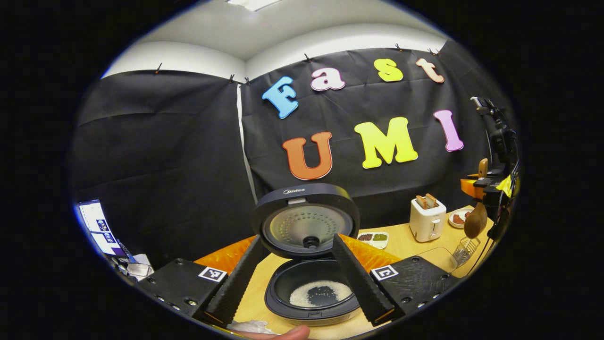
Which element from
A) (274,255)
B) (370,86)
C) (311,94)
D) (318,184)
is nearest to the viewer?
(318,184)

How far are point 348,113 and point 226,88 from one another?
0.905m

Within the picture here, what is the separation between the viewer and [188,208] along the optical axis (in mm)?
607

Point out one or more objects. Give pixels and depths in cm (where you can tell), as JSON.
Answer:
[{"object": "chopstick holder", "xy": [464, 247]}, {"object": "toaster", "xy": [427, 219]}, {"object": "open rice cooker", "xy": [311, 283], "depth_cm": 28.6}]

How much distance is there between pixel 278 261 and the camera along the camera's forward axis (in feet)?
1.659

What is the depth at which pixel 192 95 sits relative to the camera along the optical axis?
2.112 ft

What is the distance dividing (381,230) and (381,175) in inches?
12.13

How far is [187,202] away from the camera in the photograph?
2.002ft

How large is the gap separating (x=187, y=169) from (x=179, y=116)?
1.160 ft

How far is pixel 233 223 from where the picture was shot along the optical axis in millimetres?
822

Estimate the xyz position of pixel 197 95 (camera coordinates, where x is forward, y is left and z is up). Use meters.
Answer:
(0.671, 0.663, 0.553)

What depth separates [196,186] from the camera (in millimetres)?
672

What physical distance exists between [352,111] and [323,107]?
0.582 feet

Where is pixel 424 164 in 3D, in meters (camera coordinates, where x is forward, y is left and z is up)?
(0.590, -0.646, 0.040)

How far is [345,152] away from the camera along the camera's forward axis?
0.779 meters

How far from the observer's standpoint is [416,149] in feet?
1.989

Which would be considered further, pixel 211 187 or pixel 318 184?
pixel 211 187

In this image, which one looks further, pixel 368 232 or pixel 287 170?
pixel 287 170
